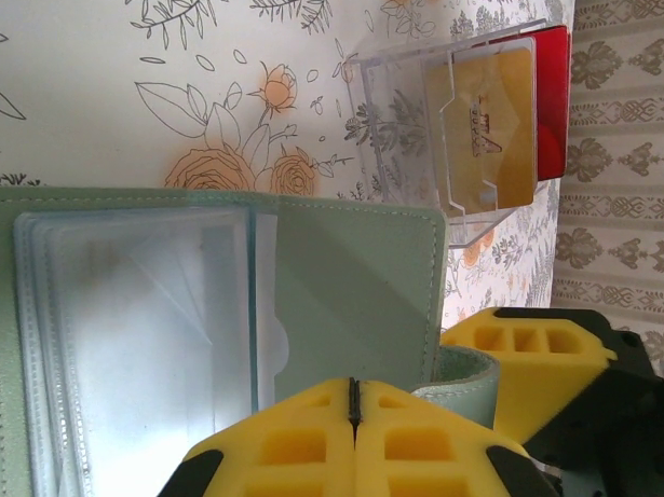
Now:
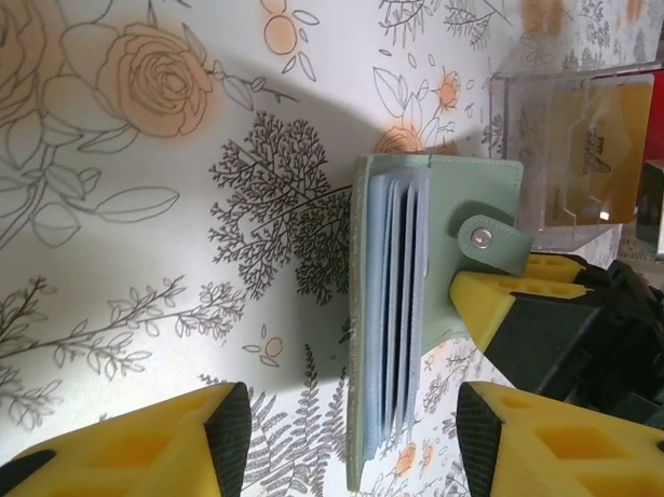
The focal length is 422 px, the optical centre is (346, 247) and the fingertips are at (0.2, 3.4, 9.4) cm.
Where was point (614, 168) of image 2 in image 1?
[505, 147]
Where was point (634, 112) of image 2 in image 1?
[516, 82]
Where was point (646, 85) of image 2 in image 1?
[524, 51]
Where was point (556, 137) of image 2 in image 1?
[436, 120]
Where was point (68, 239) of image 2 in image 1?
out of view
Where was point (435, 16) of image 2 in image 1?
[234, 1]
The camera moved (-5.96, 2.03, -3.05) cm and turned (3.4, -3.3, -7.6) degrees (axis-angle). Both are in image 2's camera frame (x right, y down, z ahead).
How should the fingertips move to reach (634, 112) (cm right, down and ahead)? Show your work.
In image 1: (516, 82)
Lens distortion: small
Without the rotation = (516, 82) rotated by (-3.4, 3.3, 7.6) degrees = (560, 132)
Parallax in x = 560 - 634 = -74 px
Pixels from centre = 560 - 346 = 214 px
Depth = (focal length · move right - pixels from centre · move ahead) / parallax = (422 · (-5.96) - 214 · (-3.05)) / (-74) = (-2515.12 - (-652.7)) / (-74) = -1862.42 / (-74) = 25.2 cm
Right of the camera ≈ 17.4 cm
Down from the camera ≈ -8.2 cm
From the fingertips = (right, down, depth) - fingertips = (17.4, -8.2, 25.2) - (0.2, 3.4, 9.4) = (17.2, -11.6, 15.8) cm
Between the fingers? no
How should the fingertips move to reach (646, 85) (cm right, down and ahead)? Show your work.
In image 1: (524, 51)
Lens distortion: small
Without the rotation = (524, 51) rotated by (-3.4, 3.3, 7.6) degrees = (572, 102)
Parallax in x = 572 - 646 = -74 px
Pixels from centre = 572 - 346 = 226 px
Depth = (focal length · move right - pixels from centre · move ahead) / parallax = (422 · (-5.96) - 226 · (-3.05)) / (-74) = (-2515.12 - (-689.3)) / (-74) = -1825.82 / (-74) = 24.7 cm
Right of the camera ≈ 17.8 cm
Down from the camera ≈ -9.6 cm
From the fingertips = (right, down, depth) - fingertips = (17.8, -9.6, 24.7) - (0.2, 3.4, 9.4) = (17.6, -13.0, 15.3) cm
Between the fingers? no
